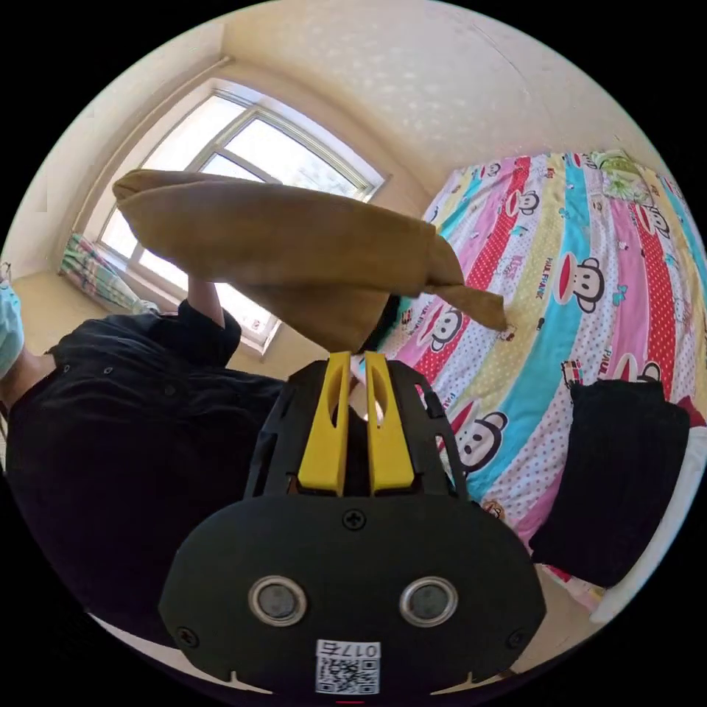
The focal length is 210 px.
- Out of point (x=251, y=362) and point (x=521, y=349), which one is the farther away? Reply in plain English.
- Seen from the camera, of point (x=251, y=362) and point (x=521, y=349) the further one is point (x=251, y=362).
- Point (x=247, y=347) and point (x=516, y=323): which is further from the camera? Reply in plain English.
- Of point (x=247, y=347) and point (x=516, y=323), the one with the larger depth is point (x=247, y=347).
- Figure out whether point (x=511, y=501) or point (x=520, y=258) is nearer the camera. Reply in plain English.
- Comparing point (x=520, y=258) and point (x=511, y=501), the smaller distance from the camera belongs to point (x=511, y=501).
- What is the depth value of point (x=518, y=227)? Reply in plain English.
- Looking through the camera, point (x=518, y=227) is about 0.467 meters away.
